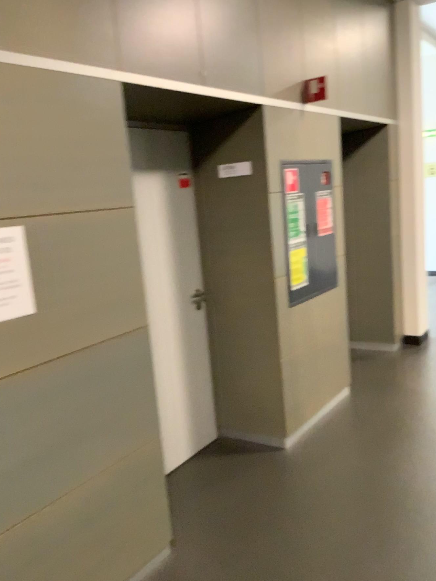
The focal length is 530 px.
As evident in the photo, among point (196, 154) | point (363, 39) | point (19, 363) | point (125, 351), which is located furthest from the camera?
point (363, 39)

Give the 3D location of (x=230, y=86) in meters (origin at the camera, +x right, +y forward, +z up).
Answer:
(0.06, 2.66, 1.04)

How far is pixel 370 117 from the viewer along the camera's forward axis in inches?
165

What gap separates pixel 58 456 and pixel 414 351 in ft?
12.8

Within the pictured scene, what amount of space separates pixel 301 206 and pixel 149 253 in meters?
1.06

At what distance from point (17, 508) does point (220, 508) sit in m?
1.26

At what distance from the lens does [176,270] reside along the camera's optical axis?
314 centimetres

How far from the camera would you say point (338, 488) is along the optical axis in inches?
111

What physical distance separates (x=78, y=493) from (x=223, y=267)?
1721mm

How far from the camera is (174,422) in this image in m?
3.15

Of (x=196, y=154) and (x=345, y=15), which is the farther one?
(x=345, y=15)

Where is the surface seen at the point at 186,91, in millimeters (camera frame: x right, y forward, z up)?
(-144, 2384, 908)

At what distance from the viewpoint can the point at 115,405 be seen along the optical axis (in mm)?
2104

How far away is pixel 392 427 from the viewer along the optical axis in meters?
3.46

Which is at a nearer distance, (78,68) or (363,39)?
(78,68)

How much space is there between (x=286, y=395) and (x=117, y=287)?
1589 millimetres

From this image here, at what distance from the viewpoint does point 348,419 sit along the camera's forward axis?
3628 mm

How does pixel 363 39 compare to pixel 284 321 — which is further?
pixel 363 39

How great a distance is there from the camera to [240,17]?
2717 millimetres

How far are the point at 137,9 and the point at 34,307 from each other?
1271mm

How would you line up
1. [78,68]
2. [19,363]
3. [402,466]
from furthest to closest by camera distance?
[402,466], [78,68], [19,363]

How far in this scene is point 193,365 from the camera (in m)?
3.30

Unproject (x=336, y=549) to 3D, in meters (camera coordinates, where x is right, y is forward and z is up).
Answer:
(0.53, 2.37, -1.16)
